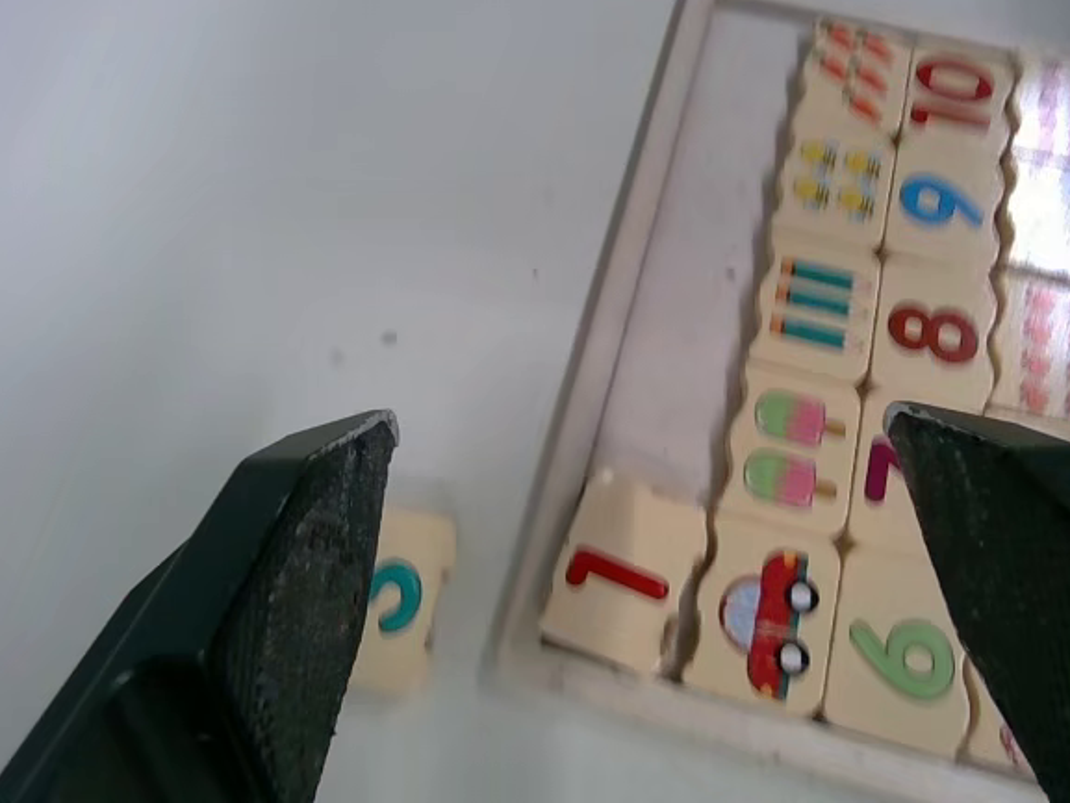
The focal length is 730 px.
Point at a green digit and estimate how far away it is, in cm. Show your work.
Location: (911, 635)
Edge pixels: (866, 660), (954, 660)
Apparent size = 954 - 866 = 88 px
Actual size ≈ 1.8 cm
Depth = focal length · actual size / apparent size = 730 · 1.8 / 88 = 14.9 cm
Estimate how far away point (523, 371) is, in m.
0.173
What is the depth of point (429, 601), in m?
0.150
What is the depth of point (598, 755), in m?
0.142
